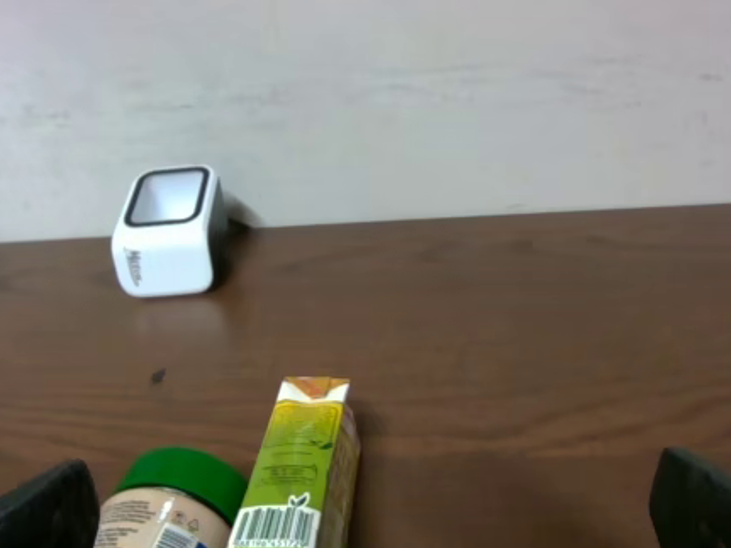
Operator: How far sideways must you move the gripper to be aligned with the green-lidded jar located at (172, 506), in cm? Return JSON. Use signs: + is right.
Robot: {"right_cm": -7.9}
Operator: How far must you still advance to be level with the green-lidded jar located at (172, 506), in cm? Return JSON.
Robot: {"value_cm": 9.7}
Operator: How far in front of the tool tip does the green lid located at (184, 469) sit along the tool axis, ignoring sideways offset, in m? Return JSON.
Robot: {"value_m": 0.115}
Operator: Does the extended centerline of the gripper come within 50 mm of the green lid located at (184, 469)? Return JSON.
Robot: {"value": false}
